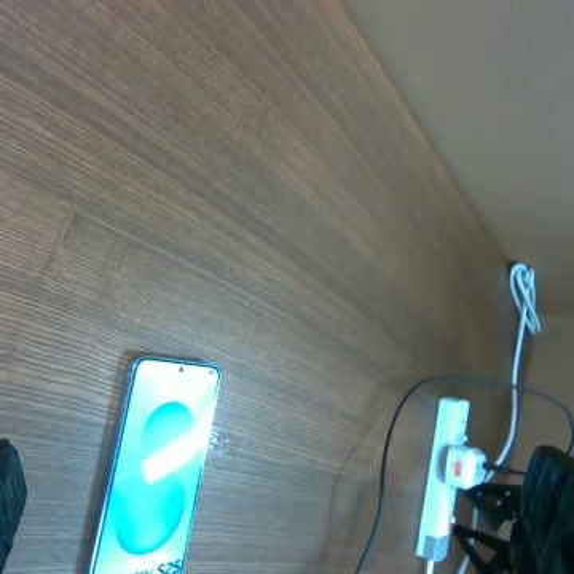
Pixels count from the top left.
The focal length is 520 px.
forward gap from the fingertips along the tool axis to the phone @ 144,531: 0.146 m.
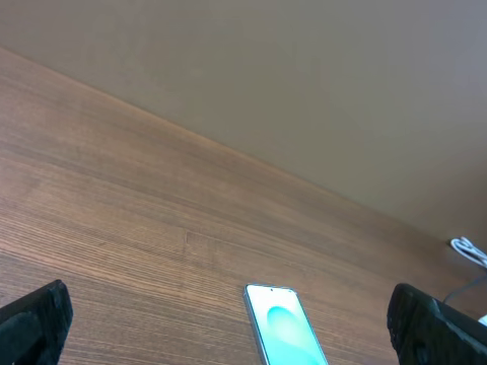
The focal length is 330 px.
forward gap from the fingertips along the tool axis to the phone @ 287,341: 0.146 m.
